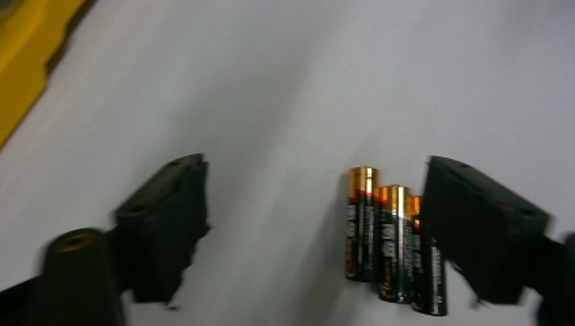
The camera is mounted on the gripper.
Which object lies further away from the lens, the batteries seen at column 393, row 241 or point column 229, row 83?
point column 229, row 83
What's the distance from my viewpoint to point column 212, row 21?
roughly 167 mm
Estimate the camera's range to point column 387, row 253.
roughly 124 mm
